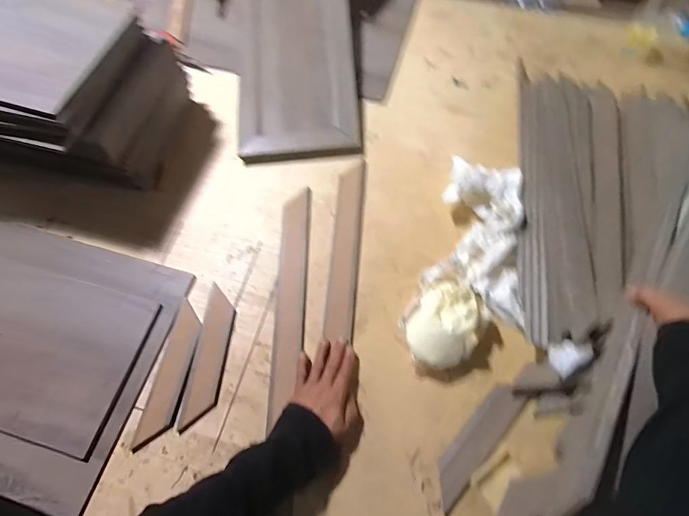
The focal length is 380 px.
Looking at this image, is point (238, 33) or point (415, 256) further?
point (238, 33)

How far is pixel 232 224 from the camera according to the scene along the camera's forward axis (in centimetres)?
67.7

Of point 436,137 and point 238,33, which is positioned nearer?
point 436,137

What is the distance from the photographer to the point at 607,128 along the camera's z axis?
0.705m

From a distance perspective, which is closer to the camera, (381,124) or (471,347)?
(471,347)

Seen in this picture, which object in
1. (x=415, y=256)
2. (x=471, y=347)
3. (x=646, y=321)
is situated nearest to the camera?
(x=646, y=321)

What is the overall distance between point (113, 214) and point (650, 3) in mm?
1099

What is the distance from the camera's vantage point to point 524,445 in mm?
535

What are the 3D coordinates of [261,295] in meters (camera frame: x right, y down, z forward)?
(-0.136, 0.062, 0.624)

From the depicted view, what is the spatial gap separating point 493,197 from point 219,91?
593mm

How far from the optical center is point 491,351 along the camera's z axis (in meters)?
0.592

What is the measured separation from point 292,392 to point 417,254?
0.990 ft

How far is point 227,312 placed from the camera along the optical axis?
1.992ft

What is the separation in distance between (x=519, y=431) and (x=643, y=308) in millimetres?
247

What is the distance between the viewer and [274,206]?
69.3cm

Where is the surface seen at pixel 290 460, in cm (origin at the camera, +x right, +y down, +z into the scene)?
(-6.6, 24.4, 45.8)

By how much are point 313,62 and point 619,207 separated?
62.3 cm

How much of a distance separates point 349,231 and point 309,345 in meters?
0.210

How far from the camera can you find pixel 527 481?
0.498 meters

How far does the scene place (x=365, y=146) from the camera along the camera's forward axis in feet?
2.414

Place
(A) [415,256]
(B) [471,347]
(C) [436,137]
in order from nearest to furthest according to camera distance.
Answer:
(B) [471,347] < (A) [415,256] < (C) [436,137]

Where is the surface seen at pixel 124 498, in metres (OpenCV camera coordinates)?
(-0.298, 0.327, 0.515)

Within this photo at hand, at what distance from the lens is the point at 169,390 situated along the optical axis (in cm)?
56.0
